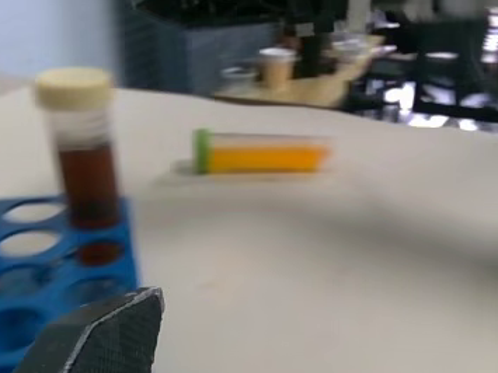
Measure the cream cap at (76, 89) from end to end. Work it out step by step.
Real size ≈ 3.3 cm
Opposite edges: (35, 89), (112, 89)
Size in pixels = 112 - 35 = 77 px
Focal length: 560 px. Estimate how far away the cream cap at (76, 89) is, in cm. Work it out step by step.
Distance = focal length · real size / size in pixels = 560 · 3.3 / 77 = 24.0 cm
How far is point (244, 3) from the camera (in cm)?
29.7
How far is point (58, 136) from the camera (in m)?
0.257
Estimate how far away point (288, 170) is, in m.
0.471
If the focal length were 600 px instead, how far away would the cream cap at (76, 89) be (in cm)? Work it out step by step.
Distance = focal length · real size / size in pixels = 600 · 3.3 / 77 = 25.7 cm
